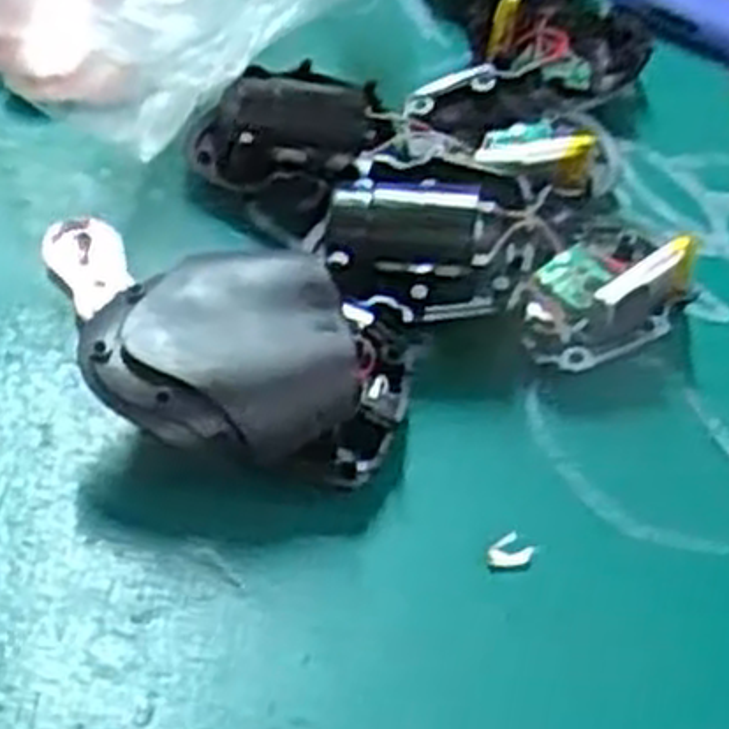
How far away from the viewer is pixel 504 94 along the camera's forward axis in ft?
1.361

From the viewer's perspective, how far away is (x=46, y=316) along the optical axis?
1.134 feet

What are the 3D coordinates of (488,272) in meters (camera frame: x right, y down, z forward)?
(0.031, -0.023, 0.351)

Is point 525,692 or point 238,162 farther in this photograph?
point 238,162

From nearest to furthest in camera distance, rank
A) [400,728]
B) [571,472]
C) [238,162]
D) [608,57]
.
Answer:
1. [400,728]
2. [571,472]
3. [238,162]
4. [608,57]

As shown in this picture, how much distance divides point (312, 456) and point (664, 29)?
239 millimetres

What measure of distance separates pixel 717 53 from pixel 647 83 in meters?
0.039

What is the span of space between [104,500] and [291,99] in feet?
0.461

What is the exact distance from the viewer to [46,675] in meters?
0.272

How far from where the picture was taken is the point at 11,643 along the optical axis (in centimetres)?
27.6

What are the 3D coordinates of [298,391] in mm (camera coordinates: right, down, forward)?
(-15, 6, 303)

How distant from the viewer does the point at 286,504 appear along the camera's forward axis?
0.310 meters

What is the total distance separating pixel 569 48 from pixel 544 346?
139 millimetres

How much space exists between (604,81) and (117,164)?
16.0 centimetres

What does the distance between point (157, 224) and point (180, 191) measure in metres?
0.012

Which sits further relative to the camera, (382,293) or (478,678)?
(382,293)

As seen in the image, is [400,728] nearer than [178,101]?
Yes

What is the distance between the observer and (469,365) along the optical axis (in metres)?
0.342

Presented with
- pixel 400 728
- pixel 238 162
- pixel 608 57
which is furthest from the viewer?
pixel 608 57

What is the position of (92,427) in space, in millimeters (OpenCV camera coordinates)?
(-66, 15, 321)

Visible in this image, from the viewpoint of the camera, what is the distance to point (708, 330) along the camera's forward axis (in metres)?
0.377

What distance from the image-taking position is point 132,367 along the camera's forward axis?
0.295m

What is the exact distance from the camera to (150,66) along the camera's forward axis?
0.377 metres
